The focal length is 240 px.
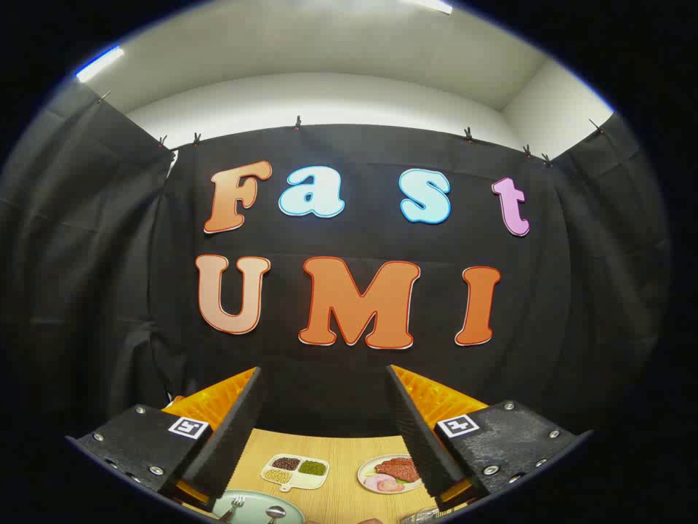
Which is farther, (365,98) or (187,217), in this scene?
(365,98)

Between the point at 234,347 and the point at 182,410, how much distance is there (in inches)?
29.96

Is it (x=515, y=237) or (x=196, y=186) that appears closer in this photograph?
(x=515, y=237)

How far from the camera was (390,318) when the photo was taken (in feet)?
2.264

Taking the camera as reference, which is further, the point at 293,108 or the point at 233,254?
the point at 293,108

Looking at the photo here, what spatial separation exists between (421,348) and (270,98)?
4.810ft

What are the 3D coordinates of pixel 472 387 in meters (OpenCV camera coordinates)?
(0.472, 0.516, 0.673)

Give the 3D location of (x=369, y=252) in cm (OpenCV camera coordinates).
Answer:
(6.3, -3.4, 72.0)

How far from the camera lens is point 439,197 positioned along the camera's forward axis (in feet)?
2.463

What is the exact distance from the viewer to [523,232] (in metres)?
0.730

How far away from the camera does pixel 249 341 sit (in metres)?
0.704

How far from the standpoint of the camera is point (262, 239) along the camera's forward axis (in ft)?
2.445

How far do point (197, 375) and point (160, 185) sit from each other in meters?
0.986

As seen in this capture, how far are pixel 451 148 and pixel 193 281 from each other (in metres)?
1.173

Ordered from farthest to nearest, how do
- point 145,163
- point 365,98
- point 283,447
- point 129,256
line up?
point 365,98, point 145,163, point 129,256, point 283,447

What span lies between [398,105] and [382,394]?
4.502 ft

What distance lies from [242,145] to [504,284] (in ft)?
3.998

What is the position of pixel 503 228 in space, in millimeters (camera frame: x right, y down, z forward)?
(565, -143, 730)

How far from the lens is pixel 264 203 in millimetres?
777

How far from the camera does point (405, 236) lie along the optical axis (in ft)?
2.384

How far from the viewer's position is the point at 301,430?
0.645 meters

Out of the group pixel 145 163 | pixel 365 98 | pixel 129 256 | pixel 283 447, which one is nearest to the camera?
pixel 283 447

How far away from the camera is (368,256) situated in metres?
0.718
